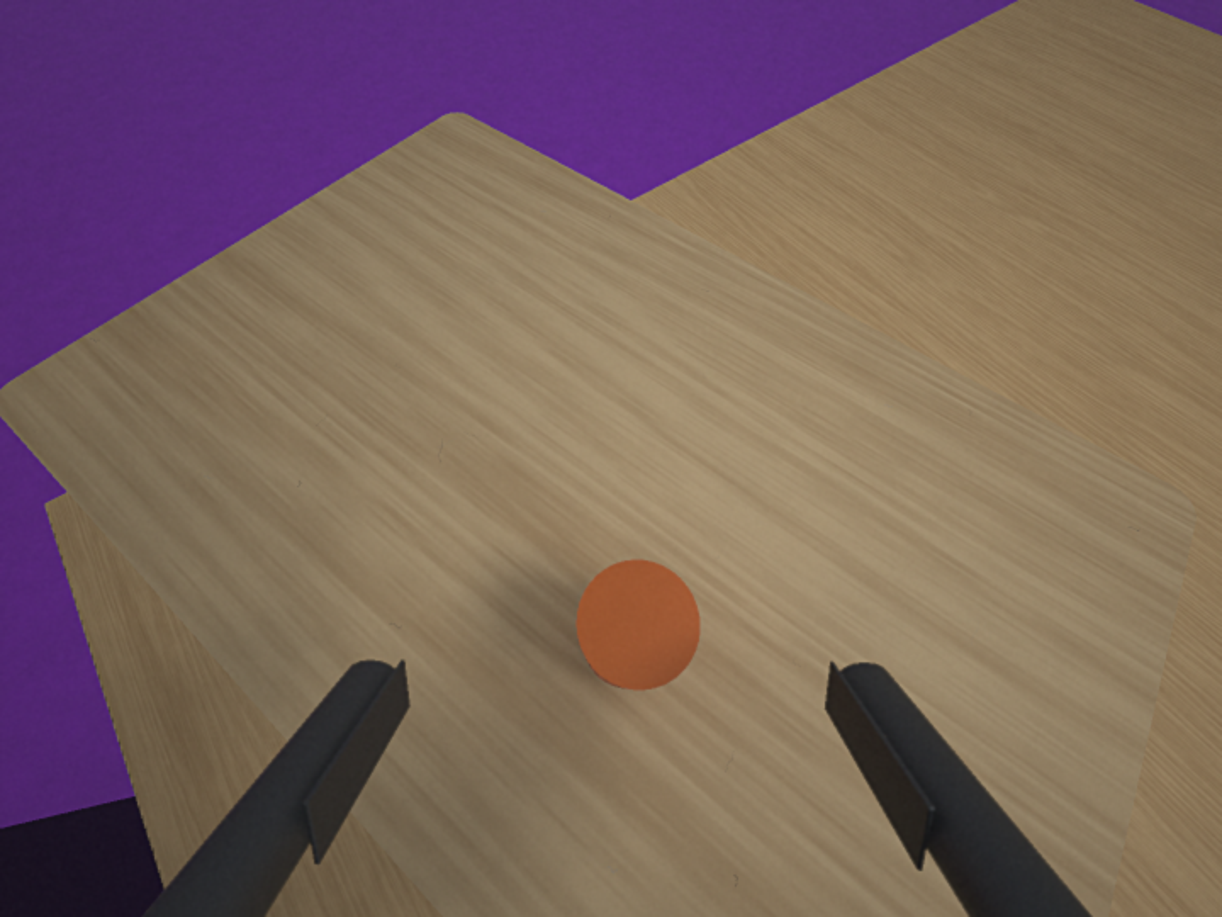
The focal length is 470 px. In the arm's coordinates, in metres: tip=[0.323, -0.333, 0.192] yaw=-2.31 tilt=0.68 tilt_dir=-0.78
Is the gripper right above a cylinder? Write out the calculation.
Cylinder: at (639, 625)
Spot straight below the gripper: (608, 684)
Offset right in the image ~ 0.008 m
Offset up in the image ~ 0.015 m
Image right, in the arm's axes = (cos(yaw), sin(yaw)) = (cos(-2.31), sin(-2.31)) = (-0.674, -0.739)
Image up, in the arm's axes = (-sin(yaw), cos(yaw)) = (0.739, -0.674)
Move = offset right * image right + offset up * image up = 0.008 * (-0.674, -0.739) + 0.015 * (0.739, -0.674) = (0.006, -0.016) m
New position = tip + move = (0.323, -0.333) + (0.006, -0.016) = (0.329, -0.349) m
Distance to move = sqrt(0.006**2 + (-0.016)**2) = 0.017 m
Lined up (within 0.02 m)? 0.017 < 0.02, so yes
